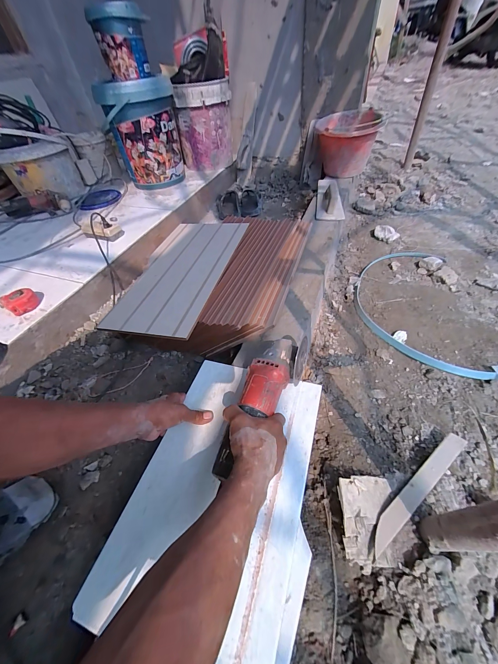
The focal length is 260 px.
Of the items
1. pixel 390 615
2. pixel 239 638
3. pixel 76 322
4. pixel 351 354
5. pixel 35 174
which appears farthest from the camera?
pixel 35 174

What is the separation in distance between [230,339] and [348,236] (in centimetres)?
78.9

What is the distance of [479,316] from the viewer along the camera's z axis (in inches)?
30.16

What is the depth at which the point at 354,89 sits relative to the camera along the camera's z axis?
1.14m

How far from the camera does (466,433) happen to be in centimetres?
54.0

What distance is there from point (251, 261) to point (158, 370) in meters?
0.39

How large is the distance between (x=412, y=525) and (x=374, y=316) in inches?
20.38

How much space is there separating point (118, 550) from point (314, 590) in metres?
0.29

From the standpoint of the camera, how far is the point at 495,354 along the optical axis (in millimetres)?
665

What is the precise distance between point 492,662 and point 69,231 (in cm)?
150.2

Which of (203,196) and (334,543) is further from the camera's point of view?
(203,196)

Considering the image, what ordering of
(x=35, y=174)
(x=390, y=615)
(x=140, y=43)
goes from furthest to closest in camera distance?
(x=35, y=174), (x=140, y=43), (x=390, y=615)

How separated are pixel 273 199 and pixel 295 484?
1411mm

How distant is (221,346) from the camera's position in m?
0.64

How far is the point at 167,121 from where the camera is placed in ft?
3.85

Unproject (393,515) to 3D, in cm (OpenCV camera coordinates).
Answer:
(23.0, 29.2, 41.3)

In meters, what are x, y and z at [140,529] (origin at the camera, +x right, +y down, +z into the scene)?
(-0.153, 0.278, 0.367)

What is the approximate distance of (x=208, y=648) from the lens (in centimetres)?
17.6

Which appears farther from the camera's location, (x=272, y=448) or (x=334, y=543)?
(x=334, y=543)

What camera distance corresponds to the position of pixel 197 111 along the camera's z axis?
48.63 inches

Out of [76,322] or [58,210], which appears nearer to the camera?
[76,322]

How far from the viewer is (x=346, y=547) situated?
1.274 ft

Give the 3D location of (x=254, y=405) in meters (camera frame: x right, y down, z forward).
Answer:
(0.008, 0.111, 0.393)
